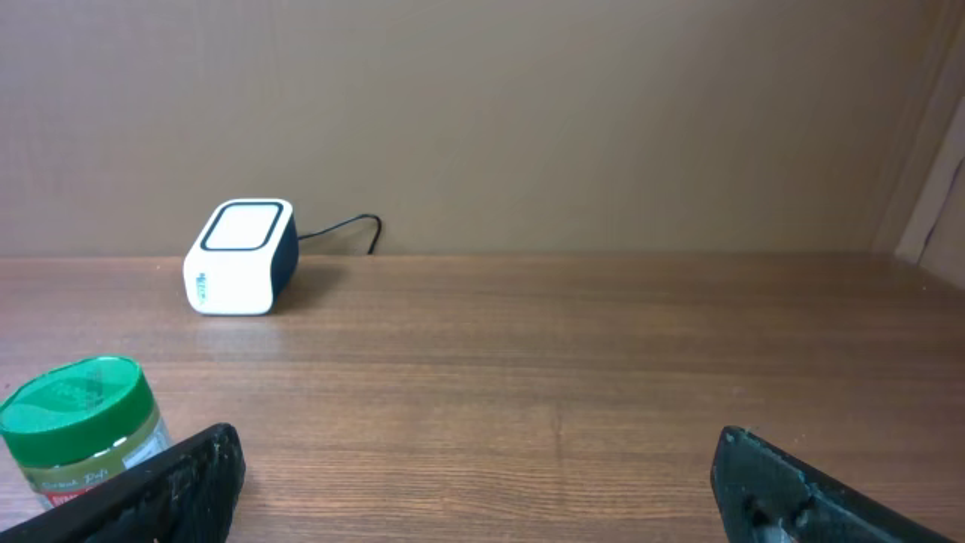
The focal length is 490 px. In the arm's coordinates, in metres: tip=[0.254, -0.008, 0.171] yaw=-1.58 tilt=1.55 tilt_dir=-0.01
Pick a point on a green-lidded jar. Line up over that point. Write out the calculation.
Green-lidded jar: at (82, 423)
Going straight down, the gripper lands: below the image
Error right in the image ≈ -0.205 m
Error up in the image ≈ 0.119 m
Image right, in the arm's axes = (cos(yaw), sin(yaw)) = (cos(-1.58), sin(-1.58)) = (-0.009, -1.000)
Image up, in the arm's axes = (-sin(yaw), cos(yaw)) = (1.000, -0.009)
Move = error right × image right + error up × image up = -0.205 × (-0.009, -1.000) + 0.119 × (1.000, -0.009) = (0.121, 0.204) m
New position = tip + move = (0.254, -0.008) + (0.121, 0.204) = (0.375, 0.196) m
Distance to move = √(0.121² + 0.204²) = 0.237 m
Lined up already (within 0.02 m)? 0.237 ≥ 0.02, so no
